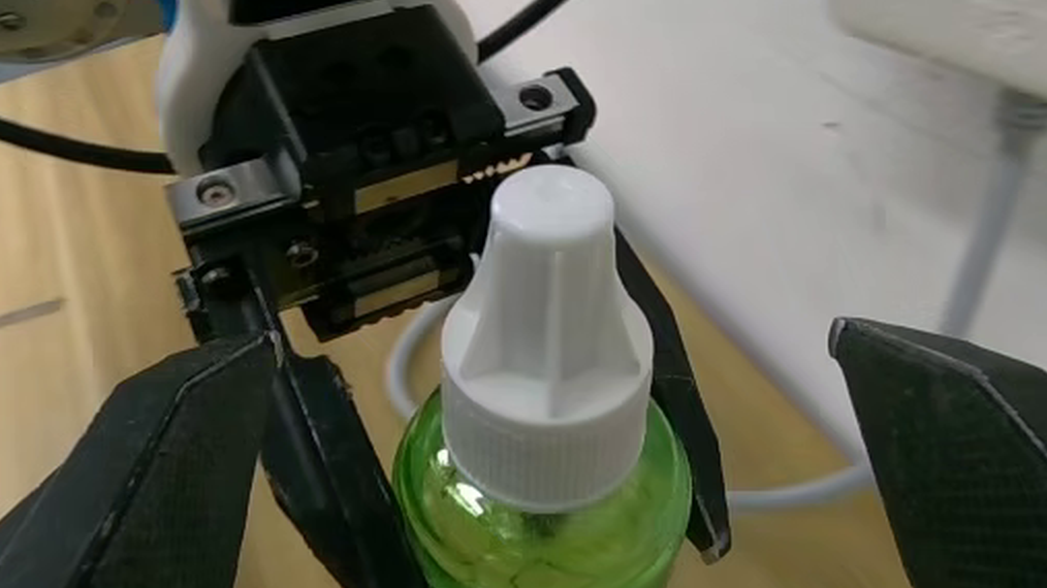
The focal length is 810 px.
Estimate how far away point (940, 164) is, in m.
0.230
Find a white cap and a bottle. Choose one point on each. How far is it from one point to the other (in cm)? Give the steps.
White cap: pixel (546, 339), depth ≈ 9.2 cm
Bottle: pixel (542, 475), depth ≈ 9.7 cm
Difference across the image ≈ 1.7 cm
Depth difference = 9.7 - 9.2 = 0.5 cm
Straight-line distance = √(difference across the image² + depth difference²) = √(1.7² + 0.5²) = 1.8 cm
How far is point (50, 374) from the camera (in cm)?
35.5
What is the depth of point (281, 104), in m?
0.127
